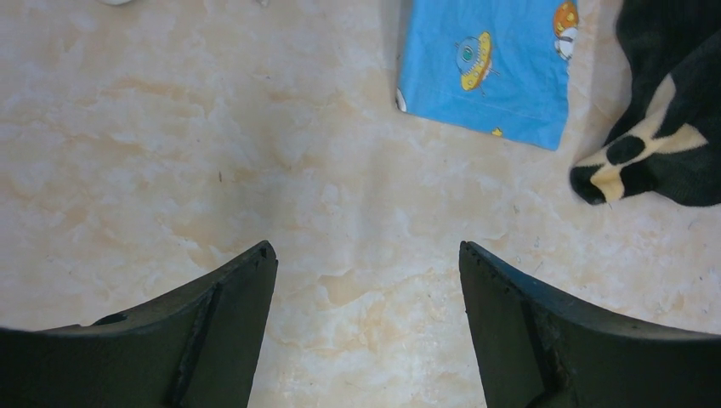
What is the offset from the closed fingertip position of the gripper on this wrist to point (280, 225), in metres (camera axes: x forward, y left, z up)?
(0.152, 0.071, 0.001)

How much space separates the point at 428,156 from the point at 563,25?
7.47 inches

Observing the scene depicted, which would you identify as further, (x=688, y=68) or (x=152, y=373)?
(x=688, y=68)

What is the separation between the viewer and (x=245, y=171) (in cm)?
29.8

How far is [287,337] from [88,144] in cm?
21.5

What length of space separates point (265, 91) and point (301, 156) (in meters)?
0.062

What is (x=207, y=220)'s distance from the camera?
0.291 meters

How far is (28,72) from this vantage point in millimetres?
272

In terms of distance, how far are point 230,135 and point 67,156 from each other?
120mm

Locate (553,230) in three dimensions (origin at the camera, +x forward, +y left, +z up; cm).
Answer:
(34.9, -17.8, -2.6)

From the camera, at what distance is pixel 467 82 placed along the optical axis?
0.335 meters

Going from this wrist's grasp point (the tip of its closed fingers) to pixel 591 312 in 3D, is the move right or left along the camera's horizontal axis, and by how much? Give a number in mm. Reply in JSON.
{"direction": "right", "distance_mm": 50}

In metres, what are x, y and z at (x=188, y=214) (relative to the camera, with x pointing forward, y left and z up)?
(0.288, 0.141, -0.008)

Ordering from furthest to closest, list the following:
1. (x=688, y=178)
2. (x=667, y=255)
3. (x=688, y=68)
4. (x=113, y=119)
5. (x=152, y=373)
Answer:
1. (x=667, y=255)
2. (x=688, y=178)
3. (x=688, y=68)
4. (x=113, y=119)
5. (x=152, y=373)

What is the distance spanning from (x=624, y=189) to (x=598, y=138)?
0.183 feet

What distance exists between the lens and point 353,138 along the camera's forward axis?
317mm

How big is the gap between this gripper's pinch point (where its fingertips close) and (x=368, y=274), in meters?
0.170

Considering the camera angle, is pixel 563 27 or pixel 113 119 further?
pixel 563 27

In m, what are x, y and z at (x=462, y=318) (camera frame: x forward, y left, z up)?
(0.328, -0.086, -0.102)

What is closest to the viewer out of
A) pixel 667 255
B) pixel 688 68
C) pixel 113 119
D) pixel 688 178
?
pixel 113 119

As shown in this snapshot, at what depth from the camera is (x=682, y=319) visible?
373 mm

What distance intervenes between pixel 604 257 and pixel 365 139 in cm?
26.2

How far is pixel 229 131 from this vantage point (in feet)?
0.976

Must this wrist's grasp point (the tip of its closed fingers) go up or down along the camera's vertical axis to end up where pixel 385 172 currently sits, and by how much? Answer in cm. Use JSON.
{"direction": "up", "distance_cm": 4.7}

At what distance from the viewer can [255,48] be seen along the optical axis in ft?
0.999

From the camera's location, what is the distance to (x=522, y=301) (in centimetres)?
9.0
